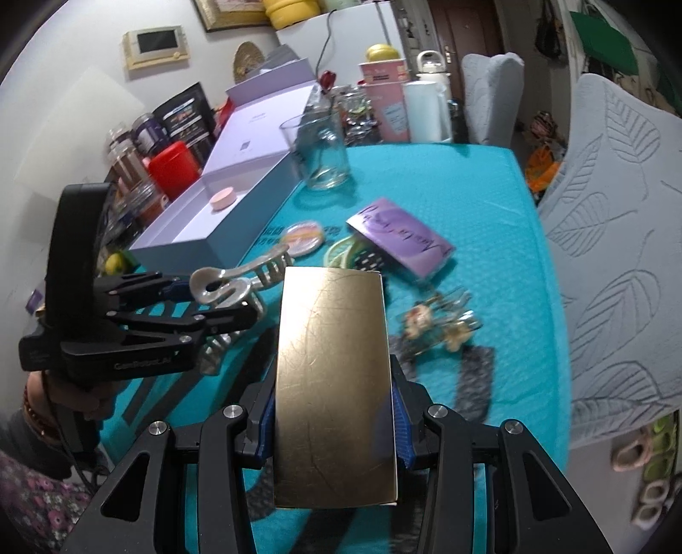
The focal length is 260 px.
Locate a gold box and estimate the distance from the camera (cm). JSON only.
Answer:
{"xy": [335, 379], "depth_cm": 10.0}

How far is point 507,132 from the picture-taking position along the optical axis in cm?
41.3

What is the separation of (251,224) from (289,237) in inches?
2.49

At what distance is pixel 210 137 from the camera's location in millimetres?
487

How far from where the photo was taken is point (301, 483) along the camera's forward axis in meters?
0.075

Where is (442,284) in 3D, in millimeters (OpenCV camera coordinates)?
(87, -6, 201)

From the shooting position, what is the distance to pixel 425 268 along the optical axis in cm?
19.8

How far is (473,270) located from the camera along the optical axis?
200 mm

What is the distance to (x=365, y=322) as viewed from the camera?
0.112m

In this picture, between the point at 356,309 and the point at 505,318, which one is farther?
the point at 505,318

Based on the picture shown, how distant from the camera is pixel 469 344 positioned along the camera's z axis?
16.2cm

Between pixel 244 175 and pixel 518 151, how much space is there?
7.191 feet

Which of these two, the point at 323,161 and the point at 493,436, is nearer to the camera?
the point at 493,436

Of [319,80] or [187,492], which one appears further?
[319,80]

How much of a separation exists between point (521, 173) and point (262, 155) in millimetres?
399

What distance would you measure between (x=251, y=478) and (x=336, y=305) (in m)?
0.133

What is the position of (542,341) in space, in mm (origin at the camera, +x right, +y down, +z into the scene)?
(146, 36, 141)

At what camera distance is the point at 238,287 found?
0.187 m
